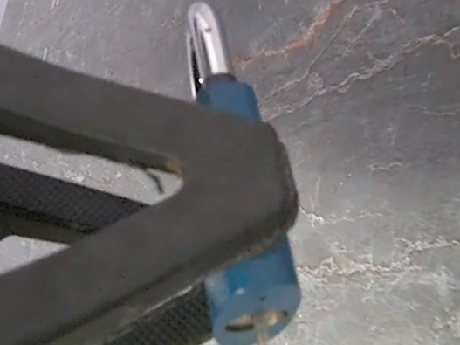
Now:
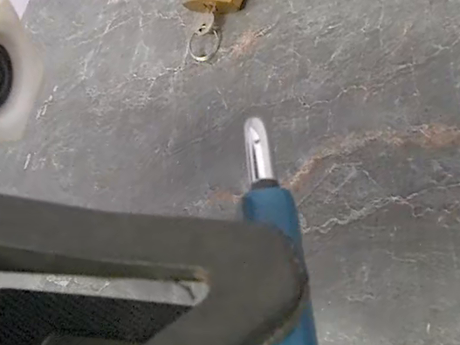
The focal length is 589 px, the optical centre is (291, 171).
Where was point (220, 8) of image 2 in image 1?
out of view
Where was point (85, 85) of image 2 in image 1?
out of view
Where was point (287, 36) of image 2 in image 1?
out of view
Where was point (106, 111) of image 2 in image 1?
out of view
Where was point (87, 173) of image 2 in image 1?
[98, 59]
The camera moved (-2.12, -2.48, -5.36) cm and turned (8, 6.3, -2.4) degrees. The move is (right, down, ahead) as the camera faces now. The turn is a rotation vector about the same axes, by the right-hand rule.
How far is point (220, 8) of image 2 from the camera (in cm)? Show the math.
Same point in image 1: out of view, so can't triangulate
Depth by eye ~ 40.9 cm
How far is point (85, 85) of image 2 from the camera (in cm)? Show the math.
Same point in image 1: out of view, so can't triangulate
Depth by eye ~ 51.6 cm
